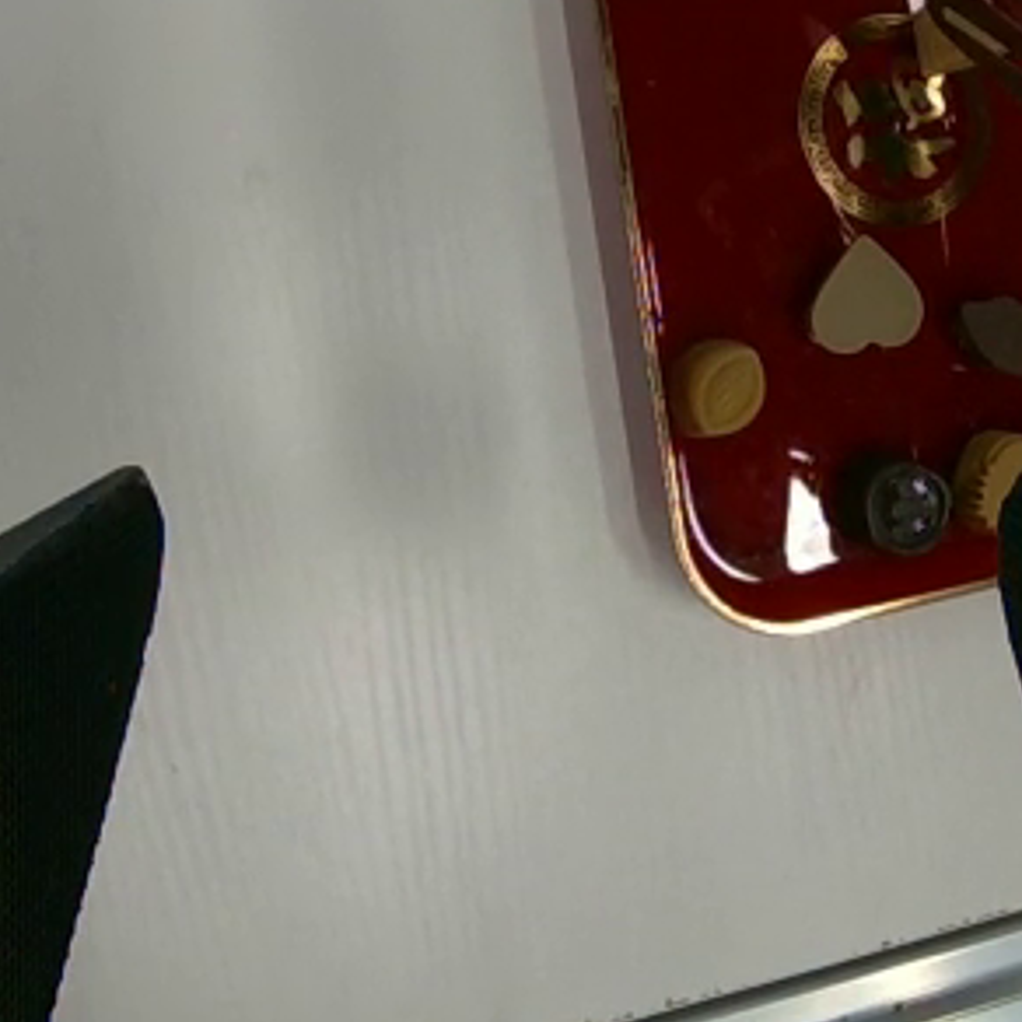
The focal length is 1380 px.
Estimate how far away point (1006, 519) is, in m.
0.153
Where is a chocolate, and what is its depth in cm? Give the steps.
Location: (869, 299)
Edge pixels: (824, 347), (901, 270)
Span in pixels = sqrt((901 - 824)^2 + (347 - 270)^2) = 109 px
Real span: about 2.7 cm
Distance from the camera = focal length * real span / span in pixels = 1380 * 2.7 / 109 = 34.2 cm
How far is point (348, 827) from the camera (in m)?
0.318
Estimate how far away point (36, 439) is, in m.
0.298
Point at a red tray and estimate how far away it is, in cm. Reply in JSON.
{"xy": [712, 96], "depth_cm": 33.9}
